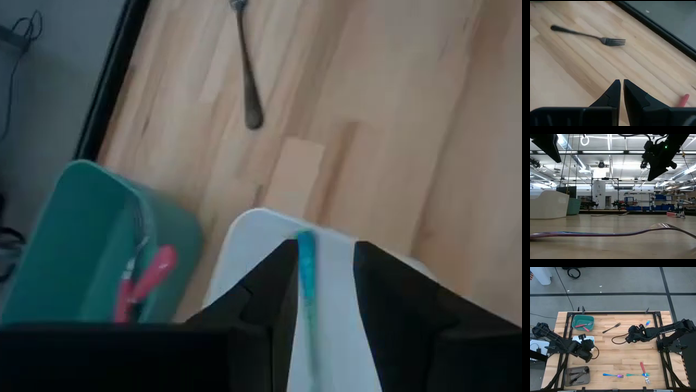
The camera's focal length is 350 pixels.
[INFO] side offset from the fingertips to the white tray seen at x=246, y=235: Left 2 inches
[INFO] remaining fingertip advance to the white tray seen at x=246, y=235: 5 inches
